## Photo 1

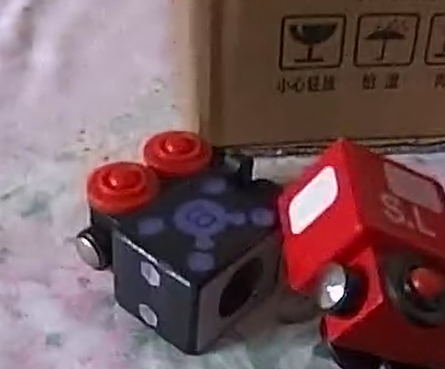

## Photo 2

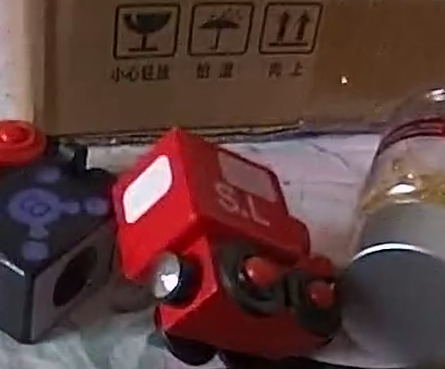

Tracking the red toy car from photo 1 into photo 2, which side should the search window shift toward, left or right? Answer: Left.
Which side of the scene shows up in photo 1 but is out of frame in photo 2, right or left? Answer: Left.
